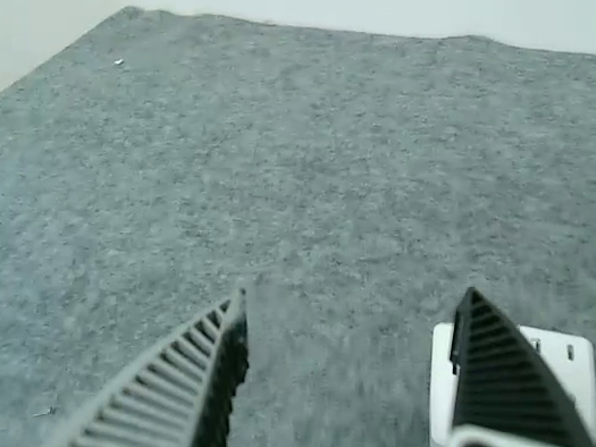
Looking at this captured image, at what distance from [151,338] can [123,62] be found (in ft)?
1.003

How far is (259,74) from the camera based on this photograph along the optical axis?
425mm

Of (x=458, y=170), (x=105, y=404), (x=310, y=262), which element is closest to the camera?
(x=105, y=404)

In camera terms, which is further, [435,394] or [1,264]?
[1,264]

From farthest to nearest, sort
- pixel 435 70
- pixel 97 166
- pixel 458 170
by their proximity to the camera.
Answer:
1. pixel 435 70
2. pixel 97 166
3. pixel 458 170

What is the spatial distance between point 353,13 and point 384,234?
9.94 inches

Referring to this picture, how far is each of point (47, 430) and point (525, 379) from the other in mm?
212

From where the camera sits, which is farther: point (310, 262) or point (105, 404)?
point (310, 262)

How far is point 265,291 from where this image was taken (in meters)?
0.267

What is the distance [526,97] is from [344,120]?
12.9 cm

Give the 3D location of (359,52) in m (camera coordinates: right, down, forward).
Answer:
(0.052, -0.145, 0.432)

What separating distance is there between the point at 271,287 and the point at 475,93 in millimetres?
217

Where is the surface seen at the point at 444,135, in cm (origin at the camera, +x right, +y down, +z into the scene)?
(9.8, -5.9, 34.1)

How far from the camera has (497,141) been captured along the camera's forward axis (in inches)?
13.06

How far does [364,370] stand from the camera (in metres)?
0.230

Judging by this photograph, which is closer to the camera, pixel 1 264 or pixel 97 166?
pixel 1 264

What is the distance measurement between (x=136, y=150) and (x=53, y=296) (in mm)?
129

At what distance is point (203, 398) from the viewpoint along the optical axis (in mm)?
89

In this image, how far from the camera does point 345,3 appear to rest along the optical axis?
0.447m

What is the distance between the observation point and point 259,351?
24.3cm

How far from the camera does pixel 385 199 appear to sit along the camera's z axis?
0.306m

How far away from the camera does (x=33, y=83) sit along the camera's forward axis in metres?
0.459

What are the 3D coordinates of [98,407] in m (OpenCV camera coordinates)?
(-0.033, 0.031, 0.086)
